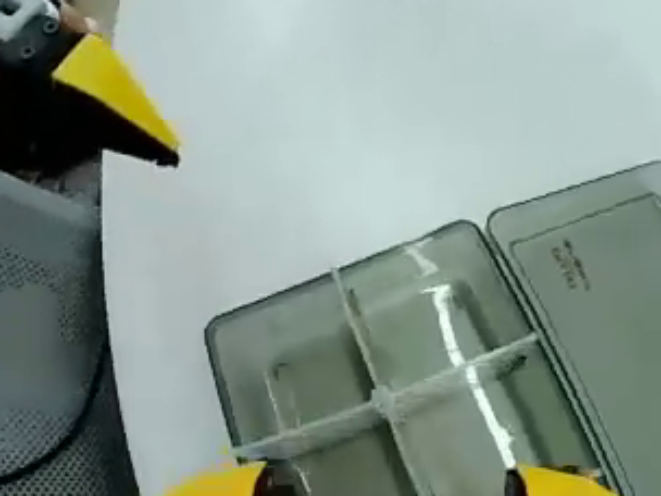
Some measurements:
<question>What is the depth value of pixel 364,481?</question>
<answer>17.7 cm.</answer>
<question>What distance separates pixel 496,168 from the camera?</question>
<answer>23.6 cm.</answer>
<question>Nearer to camera: pixel 618,40, or pixel 166,44?</question>
<answer>Pixel 618,40.</answer>
<question>Could you check which is nearer to the camera, pixel 499,194 or pixel 535,312?</question>
<answer>Pixel 535,312.</answer>
<question>Measure how far pixel 618,40 and pixel 364,481 are from each other.</question>
<answer>33.8 cm.</answer>
<question>How far off is pixel 544,394 from whoever took this picture?</question>
<answer>17.2 cm.</answer>
<question>what's the real distance pixel 544,394 to pixel 496,168</question>
<answer>12.4 cm.</answer>
